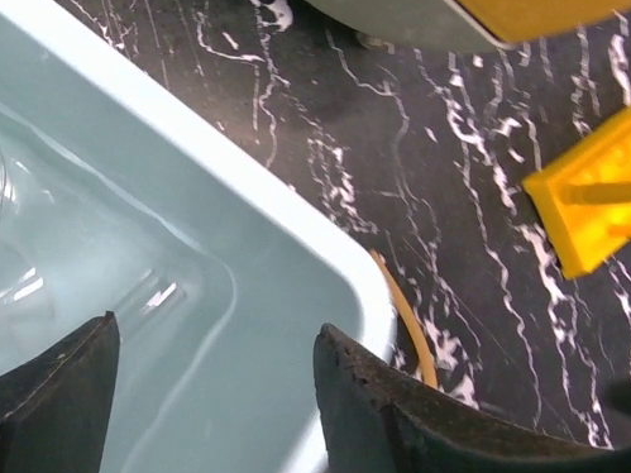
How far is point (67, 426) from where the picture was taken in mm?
97

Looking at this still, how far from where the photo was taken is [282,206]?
0.17 metres

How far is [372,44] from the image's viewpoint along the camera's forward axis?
0.34 meters

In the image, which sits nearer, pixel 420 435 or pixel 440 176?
pixel 420 435

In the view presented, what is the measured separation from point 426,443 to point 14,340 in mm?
245

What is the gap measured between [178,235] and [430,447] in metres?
0.21

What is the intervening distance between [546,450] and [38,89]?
6.96 inches

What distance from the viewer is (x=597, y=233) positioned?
0.41 meters

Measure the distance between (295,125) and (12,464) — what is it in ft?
0.90

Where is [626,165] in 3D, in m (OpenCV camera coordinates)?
(0.211, -0.048, 0.420)

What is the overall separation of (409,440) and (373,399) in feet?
0.06

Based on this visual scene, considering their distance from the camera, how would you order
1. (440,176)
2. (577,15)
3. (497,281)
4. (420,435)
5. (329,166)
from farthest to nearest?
(497,281), (440,176), (329,166), (577,15), (420,435)

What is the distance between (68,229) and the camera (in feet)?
0.86

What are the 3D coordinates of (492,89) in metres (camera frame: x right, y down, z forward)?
(0.113, -0.096, 0.386)

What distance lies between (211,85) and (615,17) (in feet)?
0.99

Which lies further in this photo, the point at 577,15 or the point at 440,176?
the point at 440,176

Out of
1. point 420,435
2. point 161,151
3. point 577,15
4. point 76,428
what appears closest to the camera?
point 420,435

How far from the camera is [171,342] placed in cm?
27.9

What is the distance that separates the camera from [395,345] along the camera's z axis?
360mm

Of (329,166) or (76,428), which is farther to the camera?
(329,166)

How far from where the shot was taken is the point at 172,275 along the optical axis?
0.935ft

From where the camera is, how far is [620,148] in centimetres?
41.5

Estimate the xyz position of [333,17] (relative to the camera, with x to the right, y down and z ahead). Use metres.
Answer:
(0.008, -0.116, 0.301)
